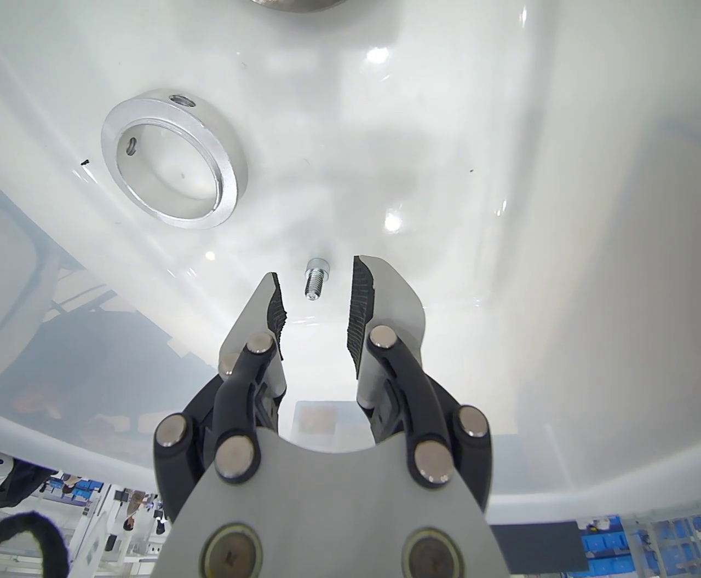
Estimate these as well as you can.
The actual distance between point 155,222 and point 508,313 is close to 0.21m.
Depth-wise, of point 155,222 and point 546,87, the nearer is point 546,87.
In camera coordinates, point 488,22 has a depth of 0.07m.
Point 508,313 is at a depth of 0.16m.
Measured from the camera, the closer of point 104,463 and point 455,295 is point 104,463.
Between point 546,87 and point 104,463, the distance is 0.22m.
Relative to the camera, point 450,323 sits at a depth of 0.17m.
